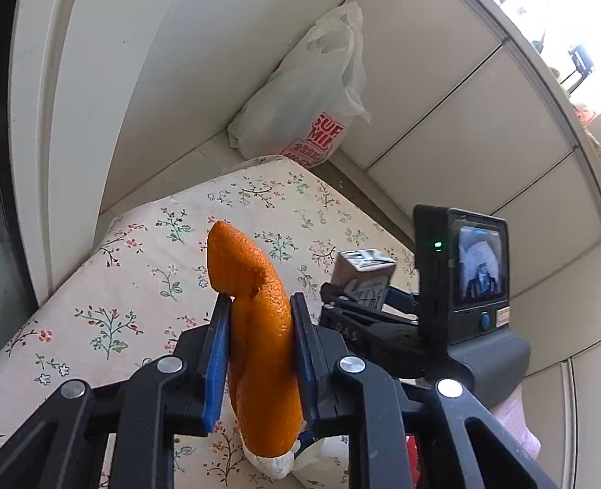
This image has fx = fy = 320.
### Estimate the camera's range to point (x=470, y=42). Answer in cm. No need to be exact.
around 67 cm

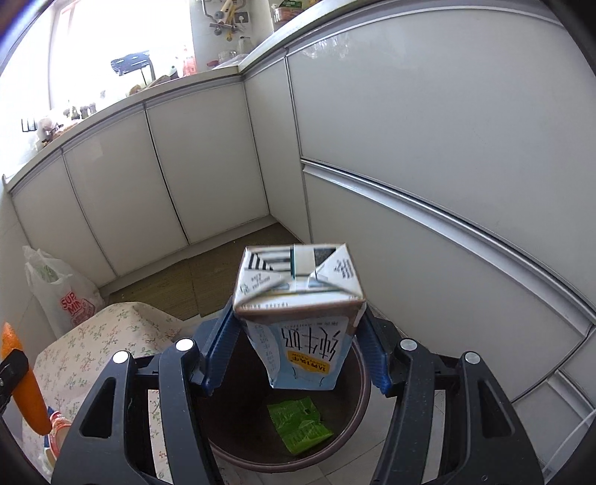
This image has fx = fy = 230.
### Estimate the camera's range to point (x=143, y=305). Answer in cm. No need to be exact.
around 50 cm

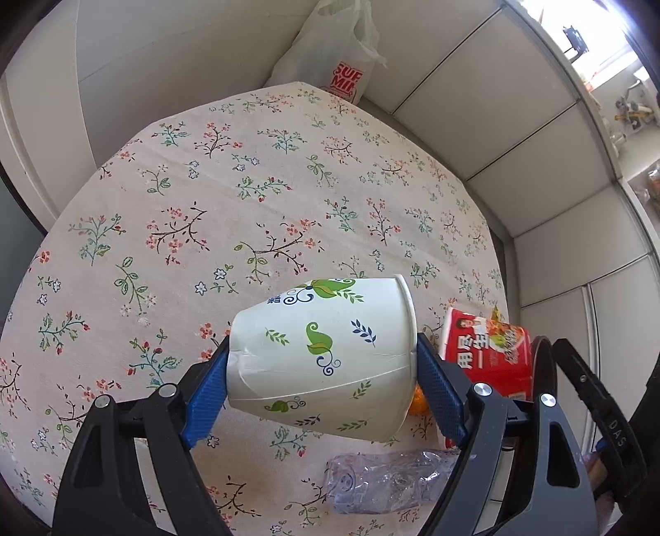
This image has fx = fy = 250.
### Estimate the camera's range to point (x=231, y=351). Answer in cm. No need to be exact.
around 10 cm

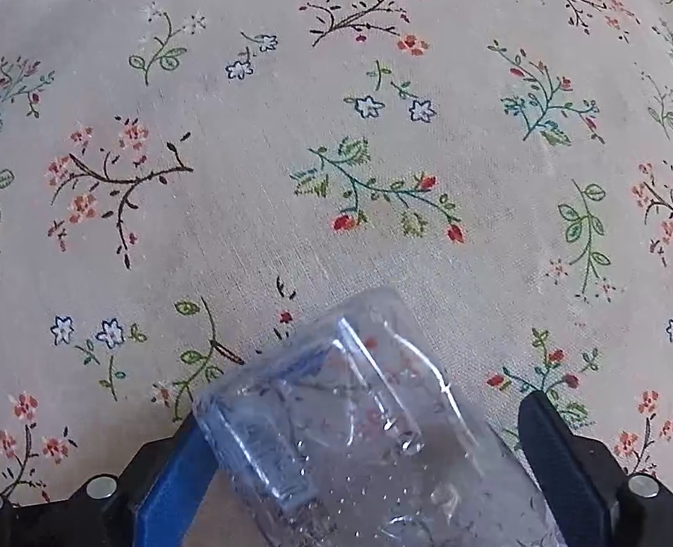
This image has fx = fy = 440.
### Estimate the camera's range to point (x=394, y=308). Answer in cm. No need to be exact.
around 13 cm

